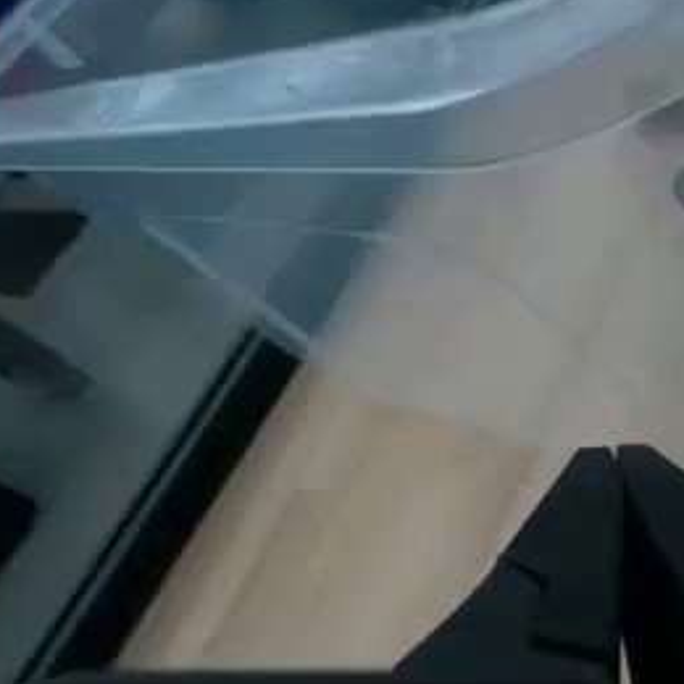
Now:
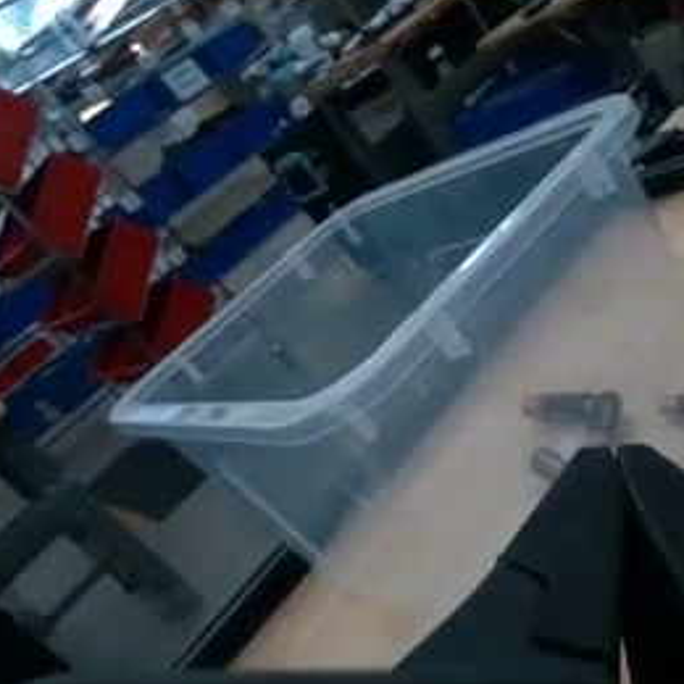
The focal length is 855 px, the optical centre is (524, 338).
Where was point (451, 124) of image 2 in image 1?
out of view
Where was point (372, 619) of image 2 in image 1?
[421, 440]
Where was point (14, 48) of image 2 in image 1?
out of view
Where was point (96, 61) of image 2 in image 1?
out of view
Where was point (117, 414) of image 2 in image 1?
out of view
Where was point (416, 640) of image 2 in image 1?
[527, 472]
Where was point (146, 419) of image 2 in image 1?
out of view
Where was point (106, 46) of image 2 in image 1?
out of view
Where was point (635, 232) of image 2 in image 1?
out of view
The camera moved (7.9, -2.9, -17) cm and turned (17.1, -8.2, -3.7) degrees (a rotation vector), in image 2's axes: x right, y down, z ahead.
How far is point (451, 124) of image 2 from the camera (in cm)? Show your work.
In image 1: out of view, so can't triangulate
Depth by eye ~ 340.6 cm
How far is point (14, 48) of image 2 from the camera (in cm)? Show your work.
In image 1: out of view, so can't triangulate
Depth by eye ~ 472.0 cm
